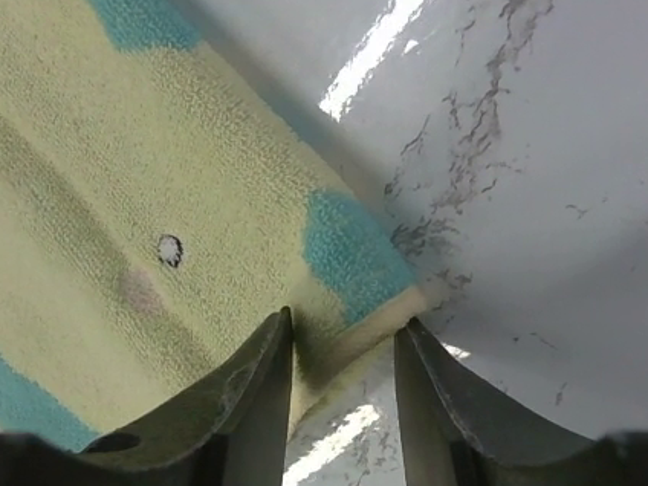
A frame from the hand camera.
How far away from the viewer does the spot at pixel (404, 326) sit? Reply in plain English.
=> Roughly 138 mm.
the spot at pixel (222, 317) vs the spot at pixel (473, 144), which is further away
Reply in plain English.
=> the spot at pixel (222, 317)
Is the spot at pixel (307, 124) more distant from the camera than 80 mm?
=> Yep
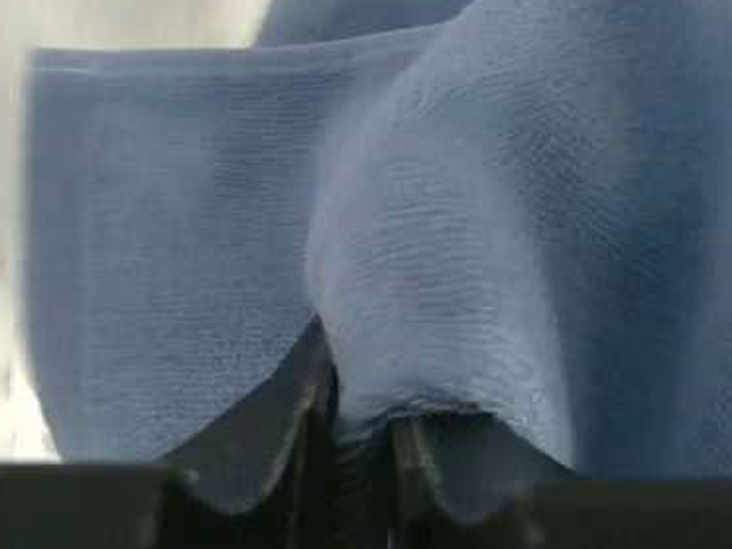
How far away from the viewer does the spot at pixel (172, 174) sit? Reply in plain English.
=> Roughly 176 mm.
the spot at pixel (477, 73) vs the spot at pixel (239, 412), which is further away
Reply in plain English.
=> the spot at pixel (477, 73)
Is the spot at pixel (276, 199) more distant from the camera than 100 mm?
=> Yep
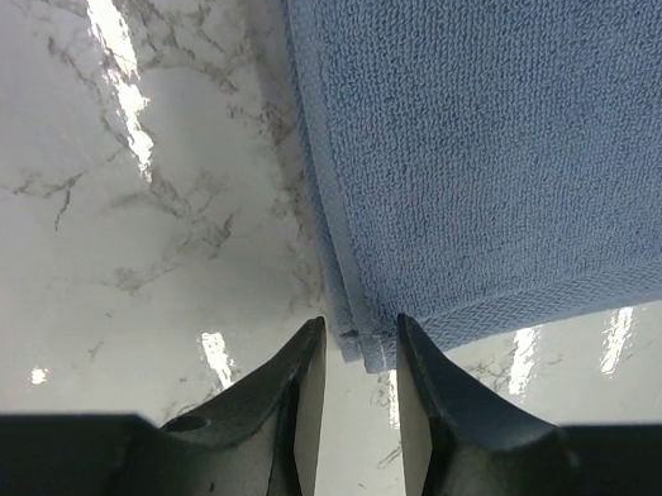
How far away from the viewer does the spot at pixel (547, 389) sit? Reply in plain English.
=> Roughly 203 mm.
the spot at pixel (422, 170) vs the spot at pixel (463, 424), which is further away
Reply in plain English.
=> the spot at pixel (422, 170)
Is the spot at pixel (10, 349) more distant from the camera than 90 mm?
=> Yep
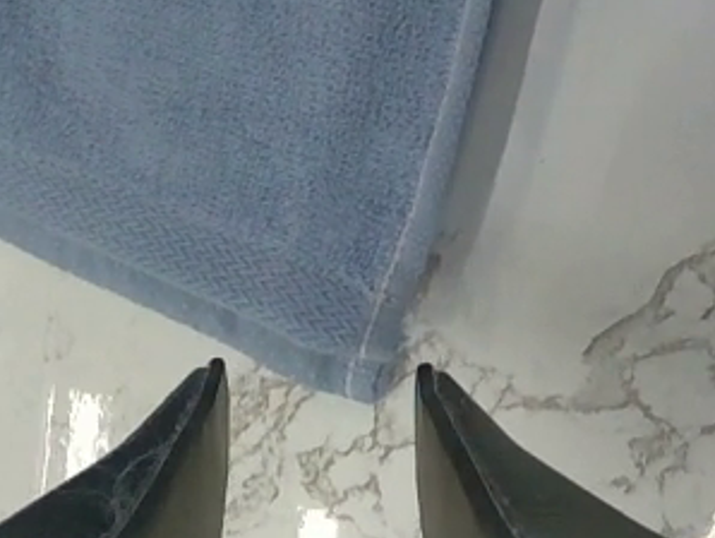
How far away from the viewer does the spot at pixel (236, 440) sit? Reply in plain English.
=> Roughly 216 mm.
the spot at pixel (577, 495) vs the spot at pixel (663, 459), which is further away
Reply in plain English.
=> the spot at pixel (663, 459)
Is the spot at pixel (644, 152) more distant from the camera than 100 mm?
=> Yep
